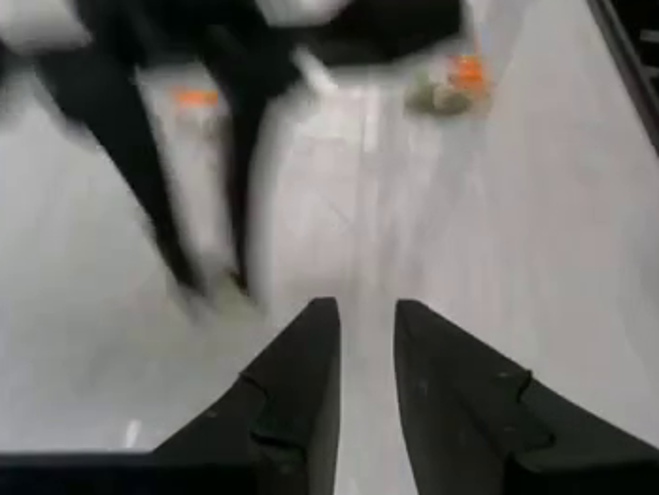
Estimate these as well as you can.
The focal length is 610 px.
Tell me the distance between the camera and the surface at (473, 99). 365 millimetres.
Estimate the camera's range to the surface at (155, 25). 173 millimetres.
What distance is the surface at (395, 29) from the camera at? 188 millimetres.
Looking at this photo, what's the depth of the surface at (601, 108)? 381 millimetres.
Say which is nearer to the lens: the surface at (344, 403) or the surface at (425, 378). The surface at (425, 378).
